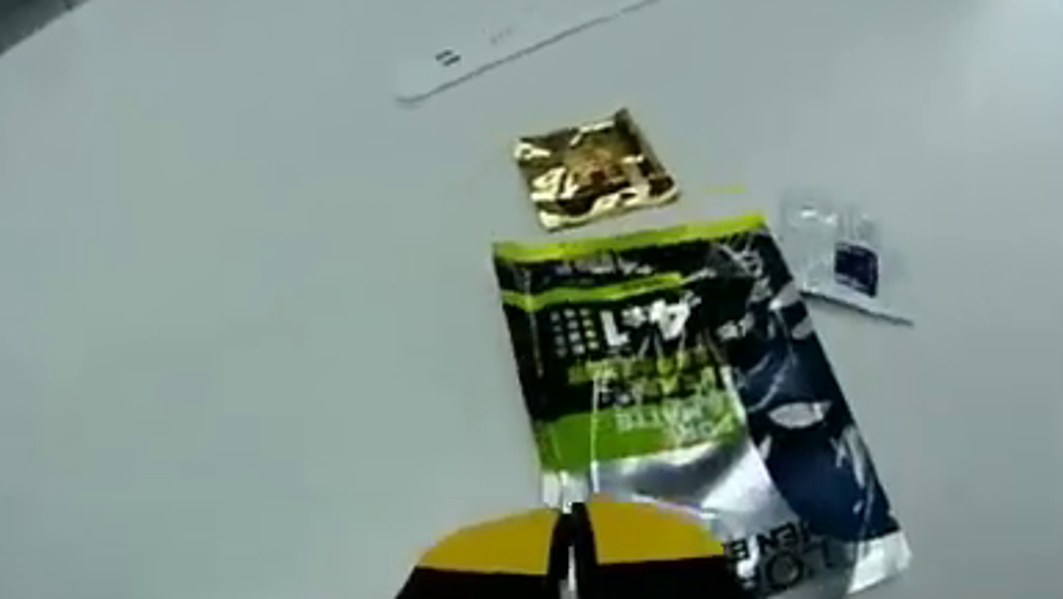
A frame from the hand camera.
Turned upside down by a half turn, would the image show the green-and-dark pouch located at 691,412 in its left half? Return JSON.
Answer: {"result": "yes"}
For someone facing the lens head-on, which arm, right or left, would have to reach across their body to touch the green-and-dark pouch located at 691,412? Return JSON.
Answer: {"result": "right"}
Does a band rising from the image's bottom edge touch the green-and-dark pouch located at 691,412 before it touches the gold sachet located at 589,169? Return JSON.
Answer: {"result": "yes"}
